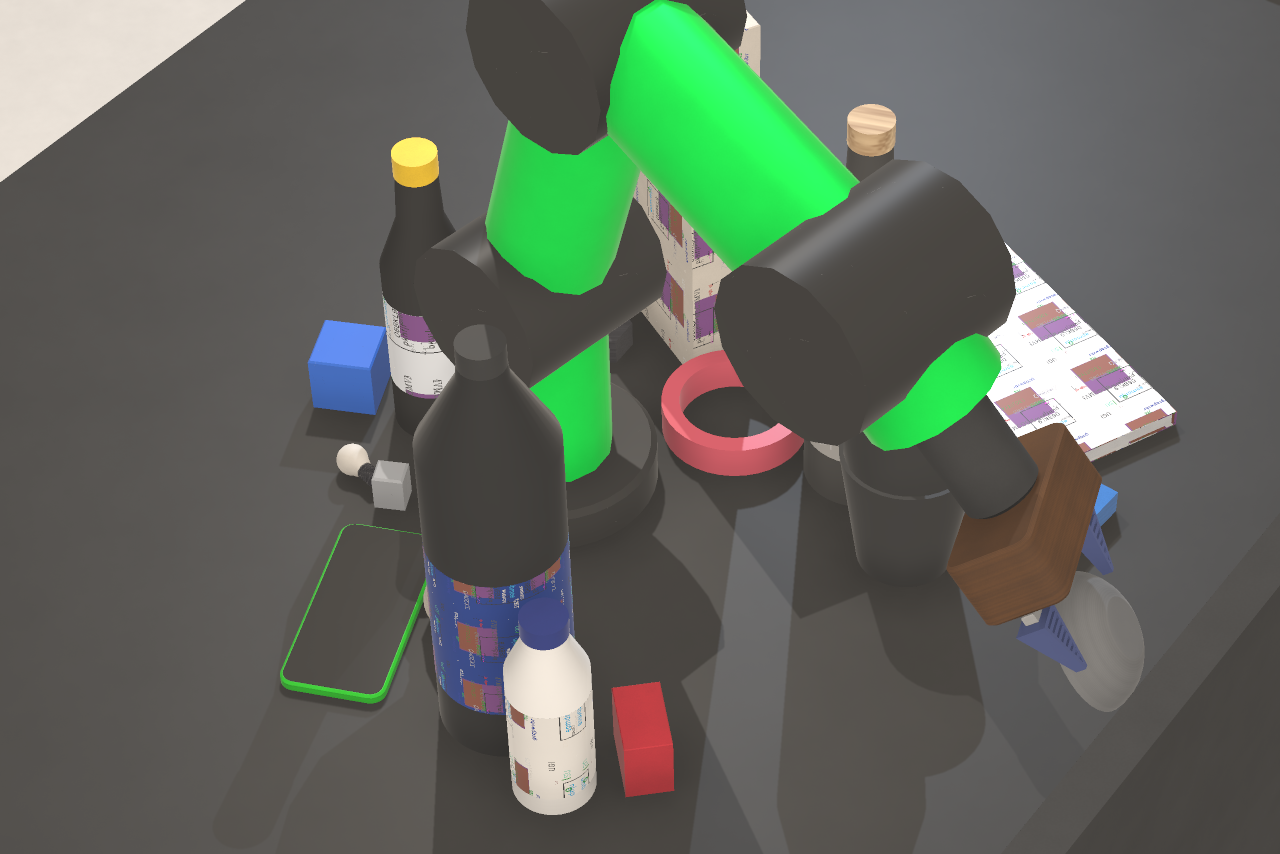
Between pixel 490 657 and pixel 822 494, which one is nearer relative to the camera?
pixel 490 657

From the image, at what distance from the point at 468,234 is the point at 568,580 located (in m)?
0.233

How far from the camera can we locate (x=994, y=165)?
2365mm

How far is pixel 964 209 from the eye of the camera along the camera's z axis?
5.457 feet

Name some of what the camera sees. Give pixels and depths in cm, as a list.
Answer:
- cup [894, 523]: 200.4 cm

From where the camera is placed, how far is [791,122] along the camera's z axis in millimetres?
1717

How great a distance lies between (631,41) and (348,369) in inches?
19.14

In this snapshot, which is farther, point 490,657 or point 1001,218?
point 1001,218

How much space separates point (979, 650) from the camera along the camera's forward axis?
2.017 meters

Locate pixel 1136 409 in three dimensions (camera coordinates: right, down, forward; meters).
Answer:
(0.340, -0.012, 2.154)

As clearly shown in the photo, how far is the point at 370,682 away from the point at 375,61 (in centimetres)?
65.6

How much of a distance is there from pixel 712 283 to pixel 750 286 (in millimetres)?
503

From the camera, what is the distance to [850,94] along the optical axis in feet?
7.973

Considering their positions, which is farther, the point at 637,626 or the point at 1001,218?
the point at 1001,218

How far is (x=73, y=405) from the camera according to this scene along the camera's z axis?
220.0 cm

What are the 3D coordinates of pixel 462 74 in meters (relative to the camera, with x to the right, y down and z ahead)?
(-0.139, -0.276, 2.459)

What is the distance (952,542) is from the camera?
2044 millimetres

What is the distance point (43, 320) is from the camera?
89.15 inches
